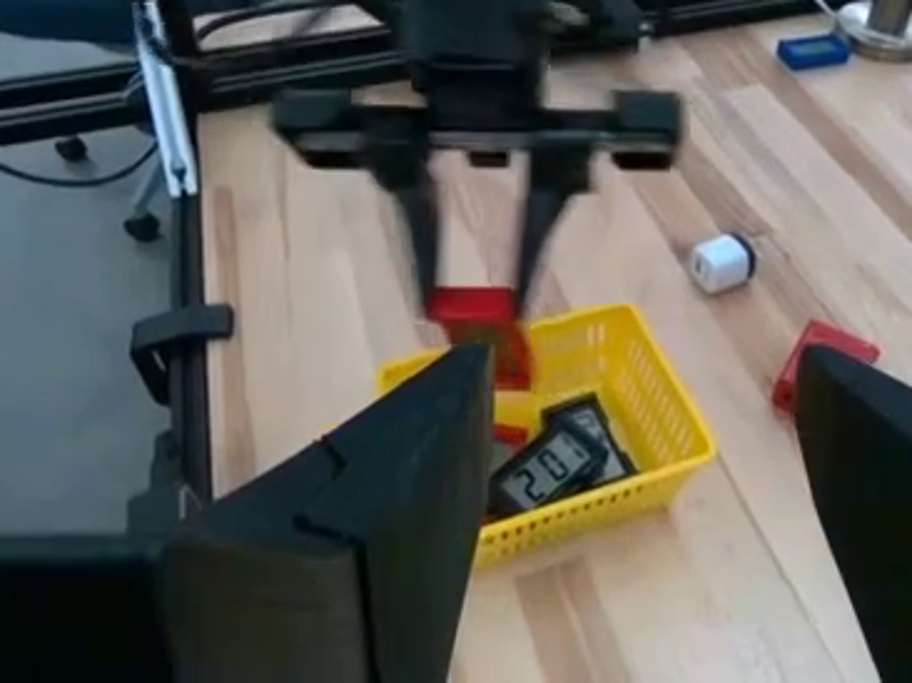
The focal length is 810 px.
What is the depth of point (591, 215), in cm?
61.6
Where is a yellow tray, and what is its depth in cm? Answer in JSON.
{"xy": [596, 350], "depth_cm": 48.3}
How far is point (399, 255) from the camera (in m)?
0.579
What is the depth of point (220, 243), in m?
0.585
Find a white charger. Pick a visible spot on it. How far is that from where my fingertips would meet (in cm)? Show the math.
Where the fingertips would meet: pixel (652, 378), depth ≈ 10.9 cm
White charger: pixel (723, 260), depth ≈ 54.5 cm
Ahead = object depth - fingertip depth = 54.5 - 10.9 = 43.6 cm
Right of the fingertips ≈ 9.1 cm
Down from the fingertips ≈ -0.5 cm
Total distance = sqrt(ahead^2 + right^2 + down^2) = sqrt(43.6^2 + 9.1^2 + (-0.5)^2) = 44.5 cm
